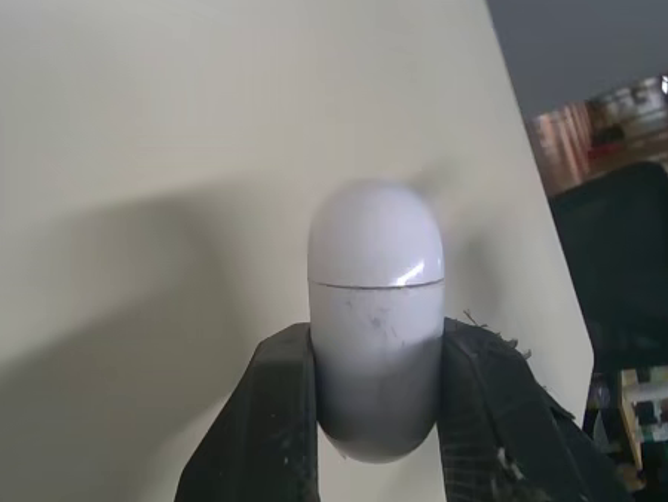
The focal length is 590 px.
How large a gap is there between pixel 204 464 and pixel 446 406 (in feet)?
0.12

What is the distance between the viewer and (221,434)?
6.8cm

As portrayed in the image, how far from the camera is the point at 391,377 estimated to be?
3.15 inches

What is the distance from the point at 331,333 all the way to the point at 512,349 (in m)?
0.03

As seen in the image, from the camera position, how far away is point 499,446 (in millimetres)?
64

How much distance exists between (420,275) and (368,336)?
0.038 feet

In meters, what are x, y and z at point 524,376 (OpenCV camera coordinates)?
(0.025, 0.016, 0.074)

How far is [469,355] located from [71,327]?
7.0cm

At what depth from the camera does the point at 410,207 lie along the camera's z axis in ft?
0.28

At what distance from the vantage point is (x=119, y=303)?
11.2 cm

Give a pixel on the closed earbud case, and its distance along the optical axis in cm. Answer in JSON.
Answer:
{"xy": [374, 312], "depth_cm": 8.0}

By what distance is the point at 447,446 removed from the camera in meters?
0.08

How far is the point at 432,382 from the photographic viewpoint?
0.08 metres

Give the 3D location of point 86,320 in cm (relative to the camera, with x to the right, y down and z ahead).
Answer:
(-4.6, 1.3, 10.5)

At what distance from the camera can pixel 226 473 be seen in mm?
63
